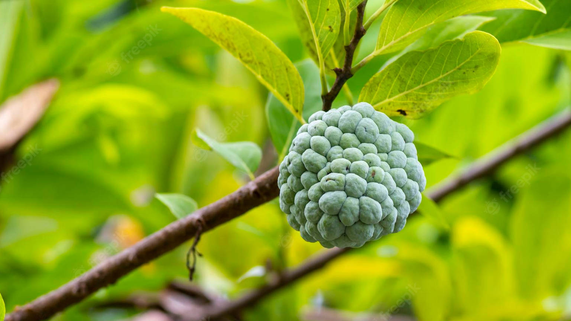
| grip width for the green bumpy fruit at pixel x=350, y=177 | 7.1 cm |
| the green bumpy fruit at pixel x=350, y=177 distance from viewpoint | 38.9 cm |
| length of the green leaf at pixel x=250, y=52 | 8.4 cm |
